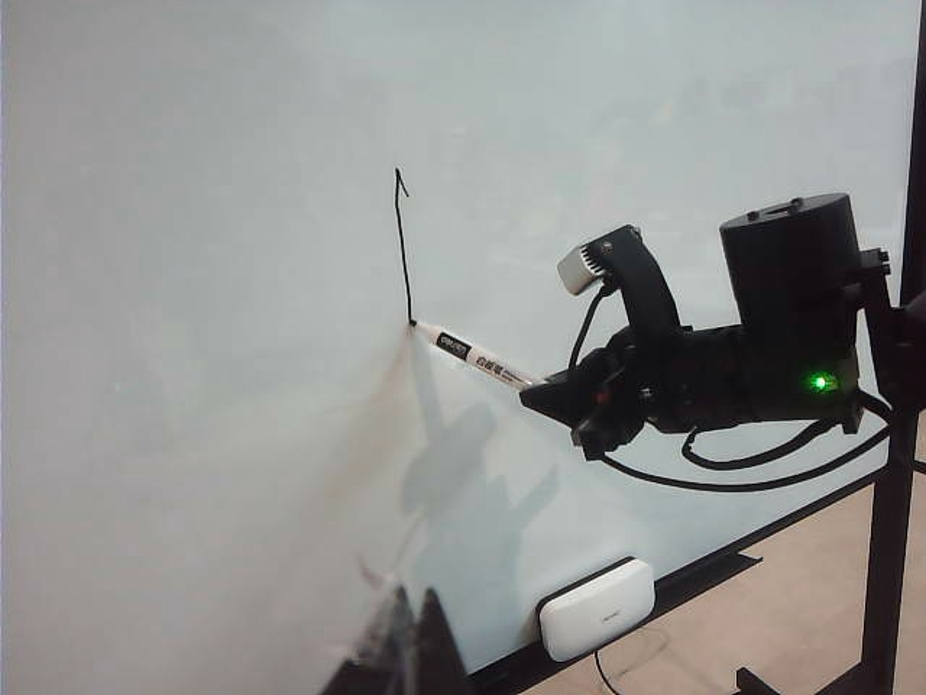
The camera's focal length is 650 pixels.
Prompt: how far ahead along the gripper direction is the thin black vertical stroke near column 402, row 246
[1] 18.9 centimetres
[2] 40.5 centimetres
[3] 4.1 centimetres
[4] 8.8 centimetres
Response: 2

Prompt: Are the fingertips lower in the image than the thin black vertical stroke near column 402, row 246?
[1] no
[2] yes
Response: 2

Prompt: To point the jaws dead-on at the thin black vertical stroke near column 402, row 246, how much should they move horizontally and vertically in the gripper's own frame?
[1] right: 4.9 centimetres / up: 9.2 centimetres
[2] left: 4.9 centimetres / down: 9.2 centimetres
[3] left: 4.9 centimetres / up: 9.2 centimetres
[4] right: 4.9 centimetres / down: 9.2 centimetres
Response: 2

